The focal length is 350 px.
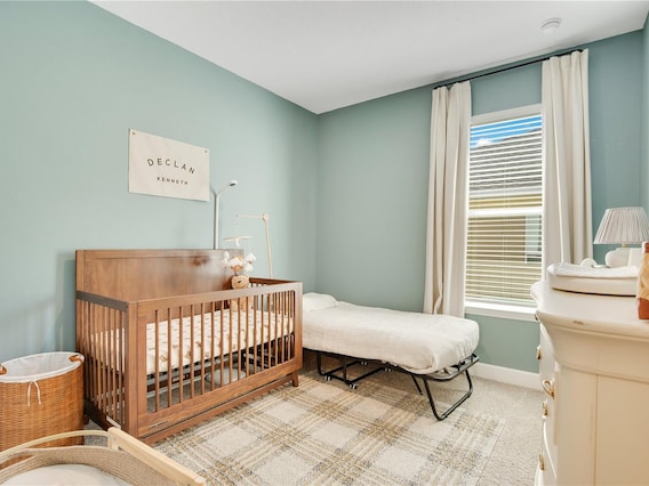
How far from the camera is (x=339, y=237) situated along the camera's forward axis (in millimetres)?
3852

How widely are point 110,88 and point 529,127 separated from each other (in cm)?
312

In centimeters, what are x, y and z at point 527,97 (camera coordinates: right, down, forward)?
(162, -116, 279)

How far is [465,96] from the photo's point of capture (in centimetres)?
299

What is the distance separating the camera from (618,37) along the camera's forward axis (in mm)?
2453

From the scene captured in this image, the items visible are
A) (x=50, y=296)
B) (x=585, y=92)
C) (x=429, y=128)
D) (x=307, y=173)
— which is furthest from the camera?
(x=307, y=173)

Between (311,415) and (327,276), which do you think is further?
(327,276)

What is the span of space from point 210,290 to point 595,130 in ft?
10.2

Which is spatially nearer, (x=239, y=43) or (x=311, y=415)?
(x=311, y=415)

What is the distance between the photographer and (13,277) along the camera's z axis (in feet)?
6.21

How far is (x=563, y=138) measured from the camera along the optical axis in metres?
2.54

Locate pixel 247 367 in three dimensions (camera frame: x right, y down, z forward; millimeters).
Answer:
(-498, 806, 2235)

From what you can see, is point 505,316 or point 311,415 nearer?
point 311,415

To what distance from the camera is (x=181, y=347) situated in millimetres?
1861

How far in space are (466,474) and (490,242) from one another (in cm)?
192

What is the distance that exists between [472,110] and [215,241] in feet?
8.17

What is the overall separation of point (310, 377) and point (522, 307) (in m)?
1.83

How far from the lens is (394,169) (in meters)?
3.47

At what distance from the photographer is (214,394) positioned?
6.73 feet

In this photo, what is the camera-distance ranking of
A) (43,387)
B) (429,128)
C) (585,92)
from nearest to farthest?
(43,387), (585,92), (429,128)

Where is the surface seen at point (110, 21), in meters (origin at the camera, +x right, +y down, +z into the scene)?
(-1.40, -1.46, 2.27)

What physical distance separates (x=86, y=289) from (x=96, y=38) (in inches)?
62.8

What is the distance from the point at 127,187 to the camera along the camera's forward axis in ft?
7.79
